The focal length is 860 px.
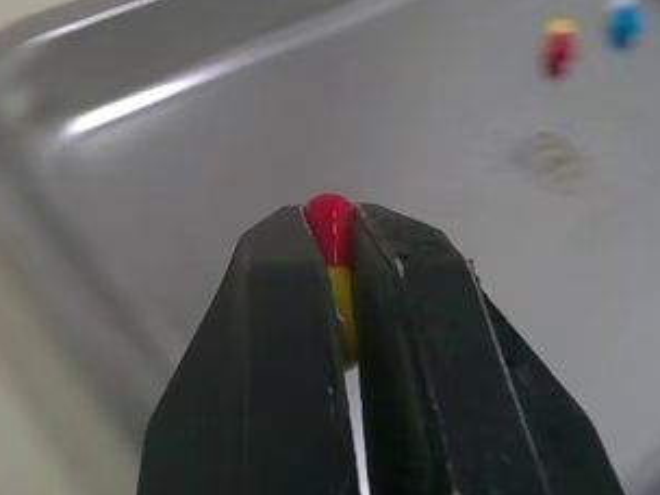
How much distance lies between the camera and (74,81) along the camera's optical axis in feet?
0.769

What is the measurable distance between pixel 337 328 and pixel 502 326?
0.014 meters

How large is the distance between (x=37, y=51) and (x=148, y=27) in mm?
34

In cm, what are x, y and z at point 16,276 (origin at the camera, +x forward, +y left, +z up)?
(17.9, 6.7, -0.6)

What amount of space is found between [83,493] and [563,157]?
0.537 feet

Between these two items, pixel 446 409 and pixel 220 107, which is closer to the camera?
pixel 446 409

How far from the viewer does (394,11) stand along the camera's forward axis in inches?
11.54

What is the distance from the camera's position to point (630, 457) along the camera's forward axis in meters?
0.194

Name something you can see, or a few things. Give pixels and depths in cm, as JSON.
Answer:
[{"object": "red-yellow capsule", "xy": [326, 220], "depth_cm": 9.8}]

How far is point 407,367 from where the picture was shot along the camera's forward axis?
0.231ft

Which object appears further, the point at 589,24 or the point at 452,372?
the point at 589,24

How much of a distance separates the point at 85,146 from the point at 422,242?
168 millimetres

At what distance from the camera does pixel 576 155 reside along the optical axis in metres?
0.258

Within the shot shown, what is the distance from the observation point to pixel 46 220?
198mm

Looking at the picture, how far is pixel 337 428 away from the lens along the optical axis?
0.064m

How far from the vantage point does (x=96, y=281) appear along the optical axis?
7.73 inches

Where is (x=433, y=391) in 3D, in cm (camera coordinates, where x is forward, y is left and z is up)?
(6.7, -0.8, -1.1)

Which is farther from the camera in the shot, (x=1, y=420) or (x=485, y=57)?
(x=485, y=57)
